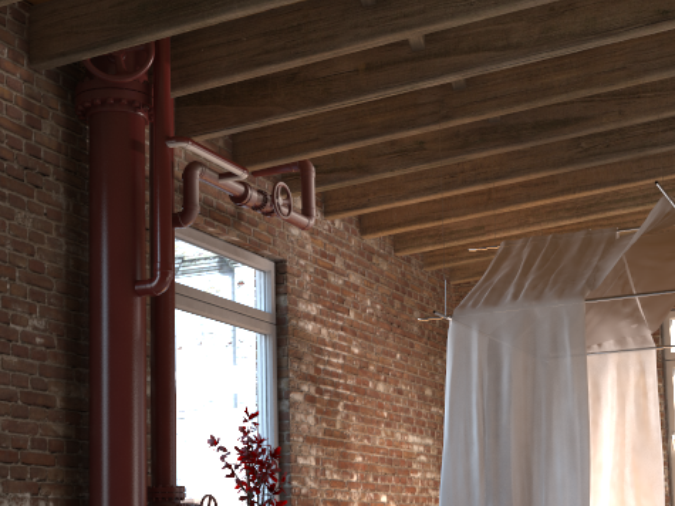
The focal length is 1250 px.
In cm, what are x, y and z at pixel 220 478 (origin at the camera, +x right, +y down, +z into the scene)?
(-66, 128, 713)

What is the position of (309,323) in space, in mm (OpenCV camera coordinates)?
(-182, 456, 8165)

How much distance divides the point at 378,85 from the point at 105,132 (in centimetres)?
139

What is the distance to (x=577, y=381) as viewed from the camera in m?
6.36

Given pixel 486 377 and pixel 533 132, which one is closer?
pixel 486 377

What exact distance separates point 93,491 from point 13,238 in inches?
46.2

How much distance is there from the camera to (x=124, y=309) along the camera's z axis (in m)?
5.89

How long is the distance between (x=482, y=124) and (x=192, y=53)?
1961 millimetres

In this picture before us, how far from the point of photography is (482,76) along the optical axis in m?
6.95

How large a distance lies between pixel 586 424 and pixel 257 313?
7.62 ft

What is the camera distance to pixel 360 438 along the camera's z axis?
8638 mm

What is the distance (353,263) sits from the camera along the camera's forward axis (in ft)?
29.2

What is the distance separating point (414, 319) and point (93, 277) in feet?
13.9

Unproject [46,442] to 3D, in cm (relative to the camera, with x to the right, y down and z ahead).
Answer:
(-129, 85, 570)

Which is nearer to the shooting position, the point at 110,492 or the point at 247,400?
the point at 110,492

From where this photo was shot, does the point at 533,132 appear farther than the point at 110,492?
Yes

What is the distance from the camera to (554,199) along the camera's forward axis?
8.50 meters

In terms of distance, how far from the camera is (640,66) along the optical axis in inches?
258

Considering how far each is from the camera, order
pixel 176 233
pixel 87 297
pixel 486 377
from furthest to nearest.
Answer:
pixel 176 233
pixel 486 377
pixel 87 297

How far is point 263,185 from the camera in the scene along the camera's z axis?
25.8ft

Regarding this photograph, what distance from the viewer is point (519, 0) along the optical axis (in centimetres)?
563

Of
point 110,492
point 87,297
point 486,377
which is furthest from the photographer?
point 486,377

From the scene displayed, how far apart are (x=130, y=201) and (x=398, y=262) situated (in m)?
3.90
